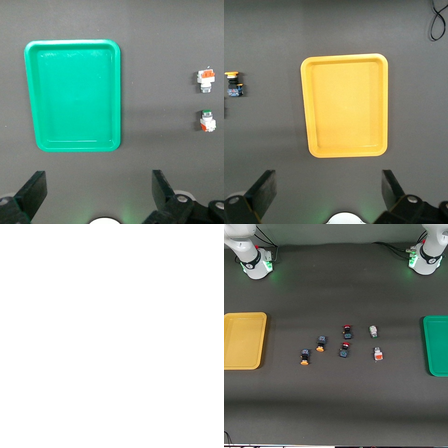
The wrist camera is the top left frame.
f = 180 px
how far up or down should you move the gripper, in its own frame, to line up on the green tray located at column 77, row 93? Answer in a sentence. Jog 8.9 cm up.
From the jaws, how far left or right is the green tray located at column 77, row 93? Tell me briefly. Just about 9.3 cm to the left.
How far in front of the end effector tip, along its axis, is the green tray located at column 77, row 93? Tell me briefly. Estimated 39.4 cm.
